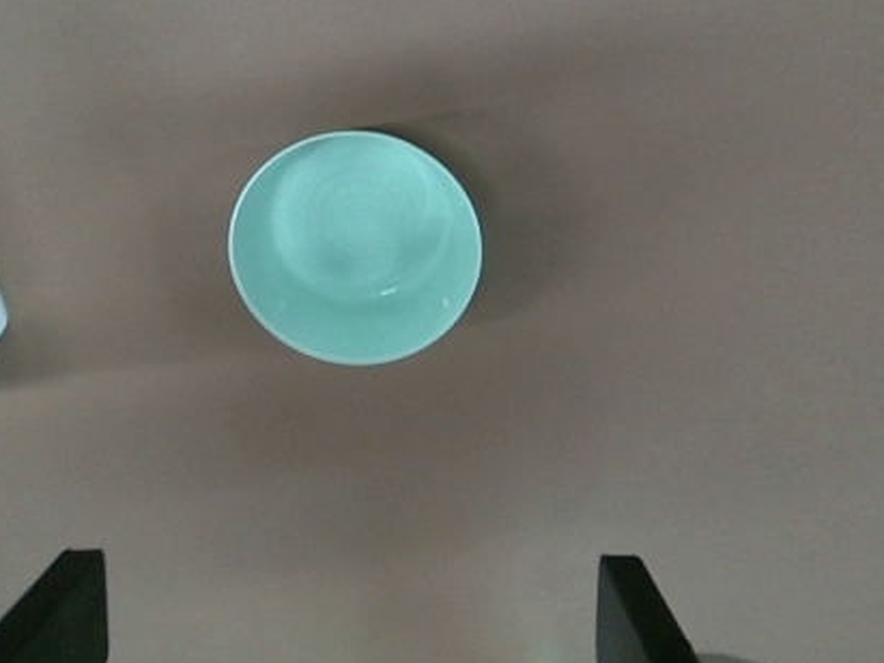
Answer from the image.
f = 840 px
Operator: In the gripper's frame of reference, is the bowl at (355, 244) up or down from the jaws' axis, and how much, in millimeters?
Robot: You'd move 42 mm up.
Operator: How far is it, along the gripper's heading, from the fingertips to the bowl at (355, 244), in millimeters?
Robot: Still 284 mm.
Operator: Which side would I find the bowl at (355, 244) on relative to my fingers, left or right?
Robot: Should be left.
